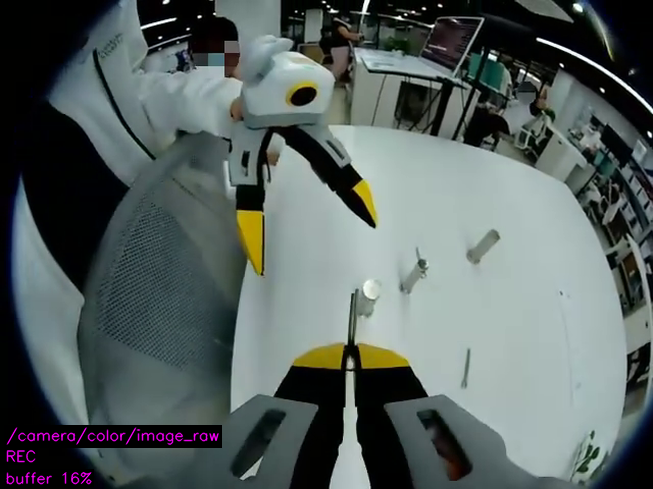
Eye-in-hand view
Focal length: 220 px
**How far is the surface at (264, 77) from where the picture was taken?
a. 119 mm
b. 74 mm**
a.

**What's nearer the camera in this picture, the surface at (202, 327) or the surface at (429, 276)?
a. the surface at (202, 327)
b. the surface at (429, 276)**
a.

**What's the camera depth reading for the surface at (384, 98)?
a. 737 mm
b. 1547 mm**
b.

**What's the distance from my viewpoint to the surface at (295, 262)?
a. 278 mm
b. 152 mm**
a.

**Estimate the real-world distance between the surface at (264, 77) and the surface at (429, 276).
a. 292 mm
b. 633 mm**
a.

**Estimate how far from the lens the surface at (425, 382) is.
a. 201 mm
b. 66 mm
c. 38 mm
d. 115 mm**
a.

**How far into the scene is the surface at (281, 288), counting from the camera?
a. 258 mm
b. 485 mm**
a.

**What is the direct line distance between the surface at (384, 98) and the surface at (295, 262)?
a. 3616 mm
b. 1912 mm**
b.

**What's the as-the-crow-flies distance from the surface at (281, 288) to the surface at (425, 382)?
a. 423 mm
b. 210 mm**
b.

